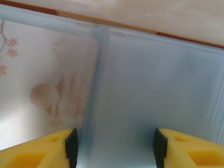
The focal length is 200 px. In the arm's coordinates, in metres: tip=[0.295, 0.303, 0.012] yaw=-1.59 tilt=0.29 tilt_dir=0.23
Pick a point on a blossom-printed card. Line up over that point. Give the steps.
Blossom-printed card: at (25, 76)
Going straight down, the gripper lands at: (117, 138)
Error right in the image ≈ -0.040 m
Error up in the image ≈ 0.031 m
Image right, in the arm's axes = (cos(yaw), sin(yaw)) = (cos(-1.59), sin(-1.59)) = (-0.019, -1.000)
Image up, in the arm's axes = (-sin(yaw), cos(yaw)) = (1.000, -0.019)
Move = error right × image right + error up × image up = -0.040 × (-0.019, -1.000) + 0.031 × (1.000, -0.019) = (0.032, 0.039) m
New position = tip + move = (0.295, 0.303) + (0.032, 0.039) = (0.327, 0.342) m
Distance to move = √(0.032² + 0.039²) = 0.050 m
Lined up to begin with (within 0.02 m)? 0.050 ≥ 0.02, so no
